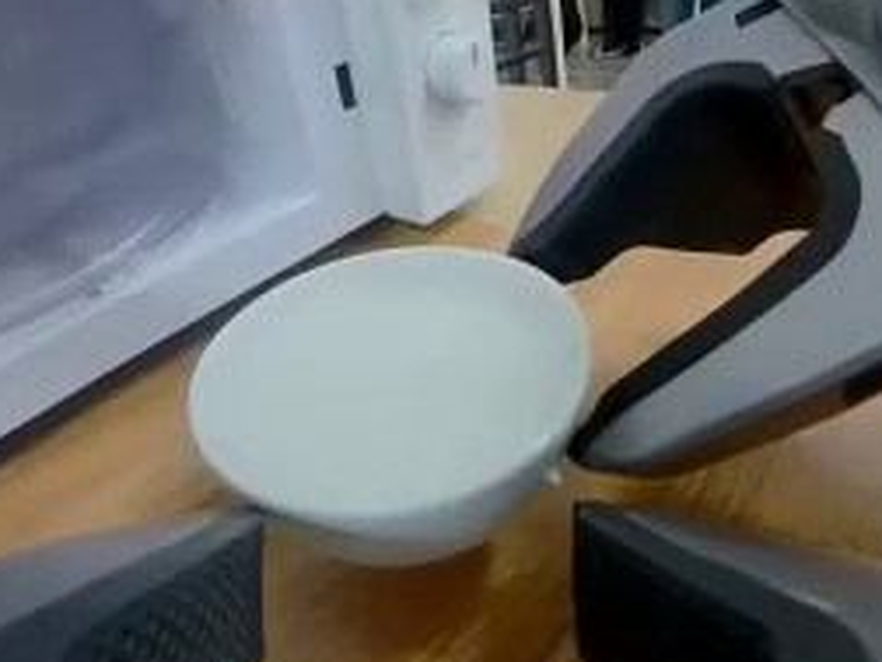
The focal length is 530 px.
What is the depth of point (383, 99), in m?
0.278
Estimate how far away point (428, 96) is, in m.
0.281
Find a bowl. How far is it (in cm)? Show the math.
Location: (386, 397)
Opposite edges: (190, 406), (586, 406)
Apparent size = 586 - 190 = 396 px
True size: about 7.5 cm
Depth = focal length * true size / apparent size = 530 * 7.5 / 396 = 10.0 cm
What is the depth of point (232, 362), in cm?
10.7
